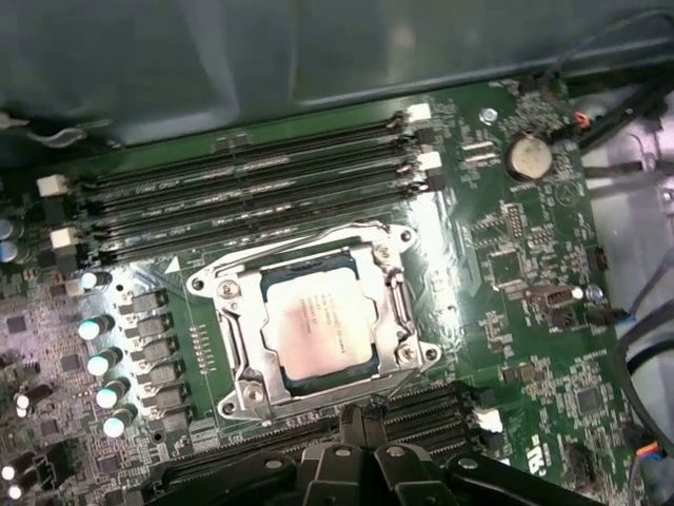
Q: Depth estimate for pixel [147, 92], please.
A: 5.5 inches
Q: What's the depth of the cpu at [317, 326] in this frame?
A: 7.1 inches
Q: Find the depth of the green motherboard at [506, 265].
A: 7.9 inches
Q: Pixel [43, 440] or pixel [513, 382], farther from camera?
A: pixel [513, 382]
Q: For pixel [610, 280] and the metal-framed socket at [237, 349], how much farther from the camera is the first?
A: 1.7 inches
Q: Looking at this photo, what's the depth of pixel [177, 190]?
A: 6.9 inches
Q: How far is pixel [122, 454] from where the picture was taken?
A: 7.0 inches
Q: From the camera, how far is pixel [92, 131]?
A: 6.3 inches
